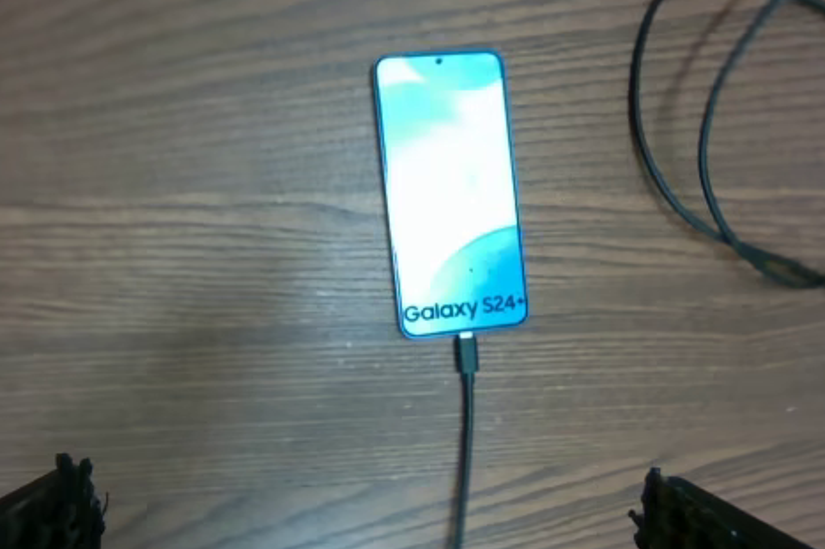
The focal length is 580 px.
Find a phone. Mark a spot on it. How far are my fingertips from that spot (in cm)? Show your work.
Where the fingertips would meet: pixel (368, 500), depth ≈ 9.5 cm
Phone: pixel (438, 89), depth ≈ 32.2 cm
Ahead = object depth − fingertip depth = 32.2 − 9.5 = 22.7 cm
Right of the fingertips ≈ 3.7 cm
Down from the fingertips ≈ -15.0 cm
Distance = √(ahead² + right² + down²) = √(22.7² + 3.7² + (-15.0)²) = 27.5 cm
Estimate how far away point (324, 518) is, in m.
0.323
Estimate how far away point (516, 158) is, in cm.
33.8
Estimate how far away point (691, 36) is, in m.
0.355
